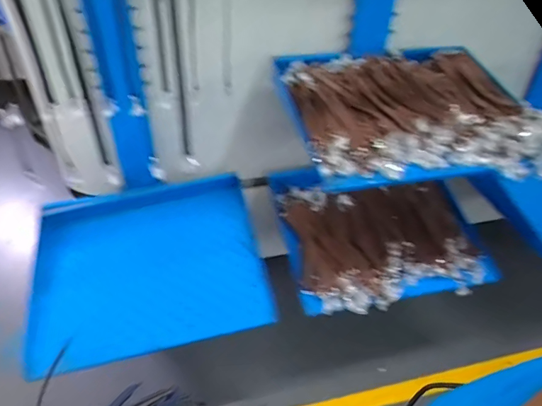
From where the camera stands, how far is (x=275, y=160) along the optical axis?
1.505 m

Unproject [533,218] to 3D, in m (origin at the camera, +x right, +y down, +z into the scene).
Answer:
(0.725, 0.042, 1.225)

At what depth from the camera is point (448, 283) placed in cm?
130.2

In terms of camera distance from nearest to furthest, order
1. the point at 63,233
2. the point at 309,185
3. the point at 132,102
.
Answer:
1. the point at 132,102
2. the point at 63,233
3. the point at 309,185

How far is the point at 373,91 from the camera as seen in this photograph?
44.54 inches

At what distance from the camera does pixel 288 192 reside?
4.884 feet

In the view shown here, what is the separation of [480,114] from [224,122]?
768 millimetres

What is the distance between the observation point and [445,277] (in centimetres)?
129.2

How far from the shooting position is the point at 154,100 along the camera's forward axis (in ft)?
3.925

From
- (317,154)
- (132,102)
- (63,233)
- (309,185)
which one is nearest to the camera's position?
(317,154)

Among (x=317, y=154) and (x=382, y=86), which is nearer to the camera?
(x=317, y=154)

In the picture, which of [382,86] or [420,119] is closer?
[420,119]

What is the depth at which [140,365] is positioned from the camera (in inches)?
62.16

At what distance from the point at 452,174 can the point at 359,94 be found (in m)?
0.297

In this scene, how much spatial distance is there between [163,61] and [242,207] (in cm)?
47.1

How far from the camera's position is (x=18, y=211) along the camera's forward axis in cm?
211.7

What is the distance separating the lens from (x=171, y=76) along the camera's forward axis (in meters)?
1.096

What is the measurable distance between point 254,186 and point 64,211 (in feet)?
1.922

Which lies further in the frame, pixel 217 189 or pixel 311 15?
pixel 217 189

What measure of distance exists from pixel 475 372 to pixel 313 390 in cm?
59.2

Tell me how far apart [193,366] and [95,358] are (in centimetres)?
61.0

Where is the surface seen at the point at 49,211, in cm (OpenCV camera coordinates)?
(-64.8, 2.6, 132.0)

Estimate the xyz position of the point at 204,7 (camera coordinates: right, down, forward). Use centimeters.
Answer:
(-17.2, -50.6, 116.0)
